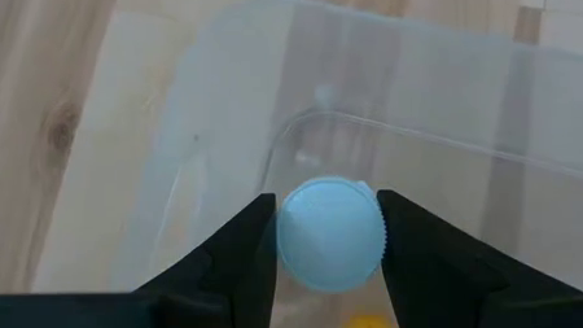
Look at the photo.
Operator: Is the separation between the white-capped bottle at pixel (331,234) and the tool tip below 32mm? True or false?
Robot: true
